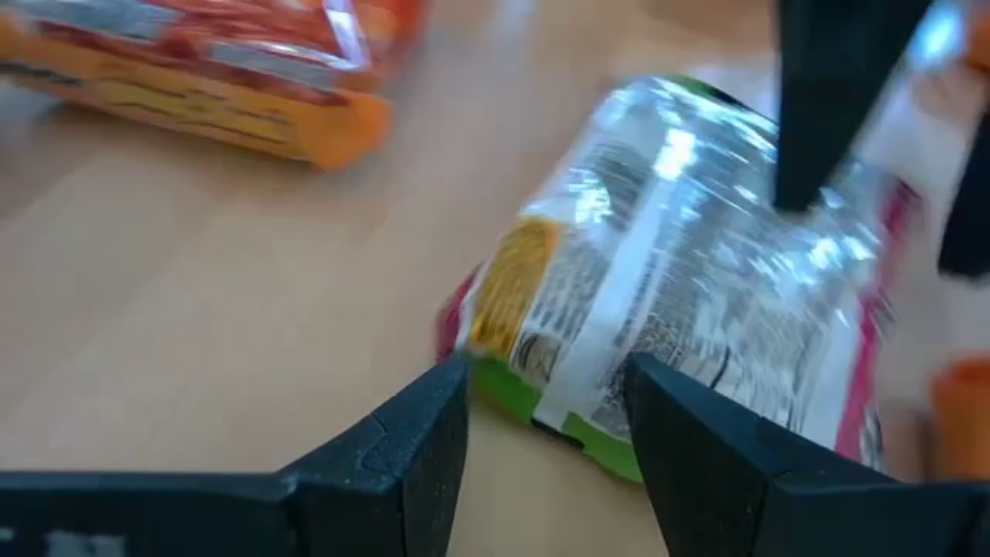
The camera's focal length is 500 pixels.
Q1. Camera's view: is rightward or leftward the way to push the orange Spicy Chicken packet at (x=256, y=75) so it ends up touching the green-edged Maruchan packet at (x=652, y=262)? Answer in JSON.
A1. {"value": "rightward"}

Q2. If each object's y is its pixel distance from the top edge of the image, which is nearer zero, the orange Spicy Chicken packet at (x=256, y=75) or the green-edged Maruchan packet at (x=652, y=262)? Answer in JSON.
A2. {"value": "the orange Spicy Chicken packet"}

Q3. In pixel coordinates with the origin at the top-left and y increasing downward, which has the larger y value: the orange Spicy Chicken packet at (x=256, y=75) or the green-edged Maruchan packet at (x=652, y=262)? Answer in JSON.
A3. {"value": "the green-edged Maruchan packet"}

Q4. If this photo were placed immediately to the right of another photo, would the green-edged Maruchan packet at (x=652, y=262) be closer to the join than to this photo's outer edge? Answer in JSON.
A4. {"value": "no"}

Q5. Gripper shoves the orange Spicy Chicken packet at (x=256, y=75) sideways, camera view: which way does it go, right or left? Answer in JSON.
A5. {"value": "left"}

